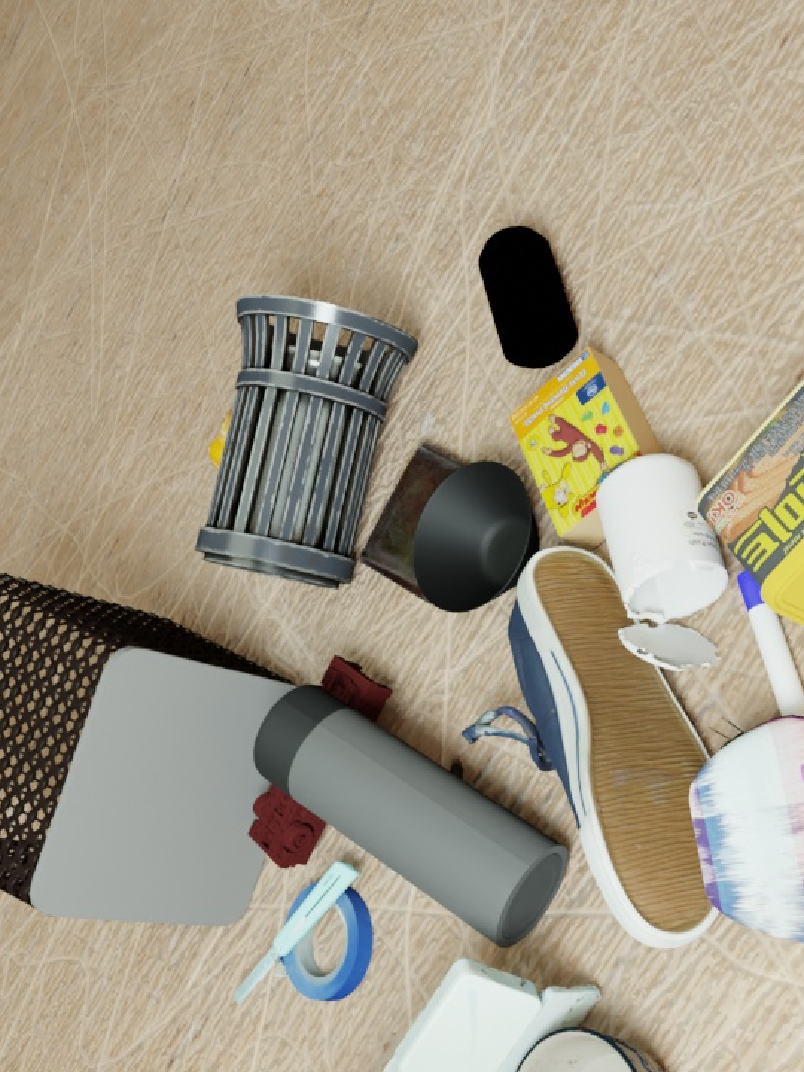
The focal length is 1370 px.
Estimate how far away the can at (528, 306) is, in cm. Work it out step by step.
Endpoints: (505, 227), (548, 367)
Actual size ≈ 12.1 cm
Size in pixels = √((548 − 505)² + (367 − 227)²) = 146 px
Depth = focal length × actual size / size in pixels = 1370 × 12.1 / 146 = 113.5 cm
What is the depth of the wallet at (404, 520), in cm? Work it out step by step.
Endpoints: (451, 454), (389, 579)
Actual size ≈ 11.9 cm
Size in pixels = √((451 − 389)² + (579 − 454)²) = 140 px
Depth = focal length × actual size / size in pixels = 1370 × 11.9 / 140 = 116.5 cm
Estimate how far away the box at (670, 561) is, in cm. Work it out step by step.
Endpoints: (648, 453), (687, 669)
Actual size ≈ 15.2 cm
Size in pixels = √((687 − 648)² + (669 − 453)²) = 219 px
Depth = focal length × actual size / size in pixels = 1370 × 15.2 / 219 = 95.1 cm
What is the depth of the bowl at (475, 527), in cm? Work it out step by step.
Endpoints: (475, 461), (475, 608)
Actual size ≈ 11.7 cm
Size in pixels = 608 − 461 = 147 px
Depth = focal length × actual size / size in pixels = 1370 × 11.7 / 147 = 109.0 cm
